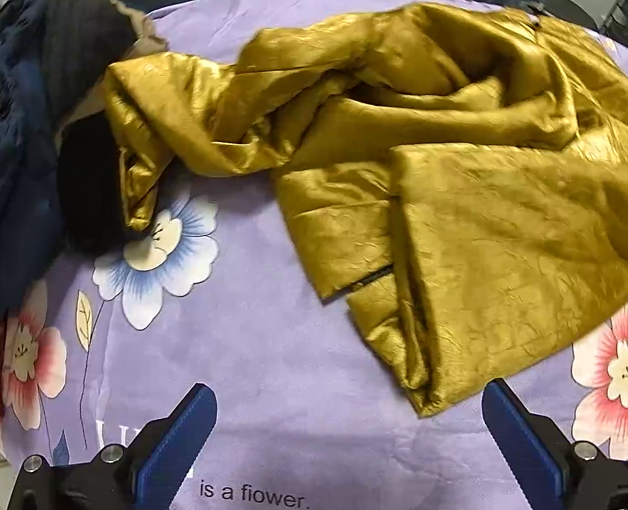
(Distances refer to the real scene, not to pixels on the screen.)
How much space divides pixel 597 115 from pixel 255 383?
1.346ft

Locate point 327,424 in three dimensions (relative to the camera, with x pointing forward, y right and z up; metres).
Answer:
(0.214, 0.007, -0.120)

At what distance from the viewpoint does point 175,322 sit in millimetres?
256

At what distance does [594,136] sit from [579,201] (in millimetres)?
85

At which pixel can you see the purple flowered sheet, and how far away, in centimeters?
(252, 356), 24.1 centimeters

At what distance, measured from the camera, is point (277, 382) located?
0.23 m

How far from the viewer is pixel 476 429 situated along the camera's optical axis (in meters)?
0.19

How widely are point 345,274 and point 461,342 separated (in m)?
0.09

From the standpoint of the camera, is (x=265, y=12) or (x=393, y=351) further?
(x=265, y=12)

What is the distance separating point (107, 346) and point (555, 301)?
0.38 metres

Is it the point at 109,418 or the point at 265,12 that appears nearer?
the point at 109,418

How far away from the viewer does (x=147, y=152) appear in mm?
252

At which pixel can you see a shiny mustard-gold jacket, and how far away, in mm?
(459, 183), 213 mm

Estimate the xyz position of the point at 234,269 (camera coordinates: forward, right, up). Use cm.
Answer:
(26.1, -6.4, -1.1)

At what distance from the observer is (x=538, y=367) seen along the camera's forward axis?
191 mm

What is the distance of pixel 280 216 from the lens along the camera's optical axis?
268mm

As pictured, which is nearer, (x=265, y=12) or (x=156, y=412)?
(x=156, y=412)

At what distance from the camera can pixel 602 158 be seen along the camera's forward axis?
0.682ft

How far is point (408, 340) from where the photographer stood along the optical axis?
0.20m
